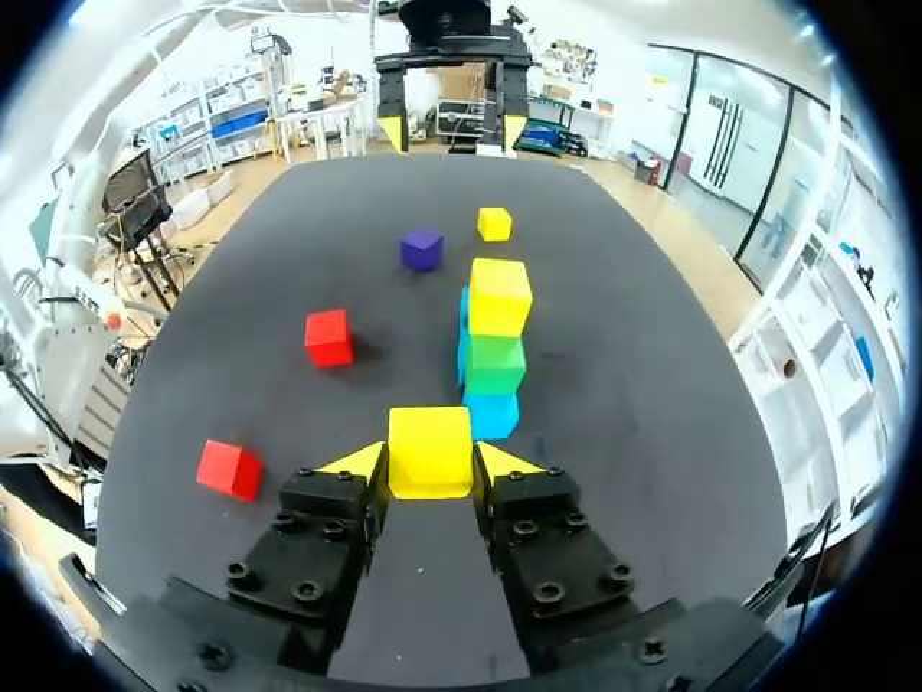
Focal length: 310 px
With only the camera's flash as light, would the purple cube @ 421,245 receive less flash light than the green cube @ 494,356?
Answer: Yes
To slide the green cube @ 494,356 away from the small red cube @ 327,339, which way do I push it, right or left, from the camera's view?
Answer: Right
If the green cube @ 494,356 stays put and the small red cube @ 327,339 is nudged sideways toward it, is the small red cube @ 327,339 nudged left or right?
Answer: Right
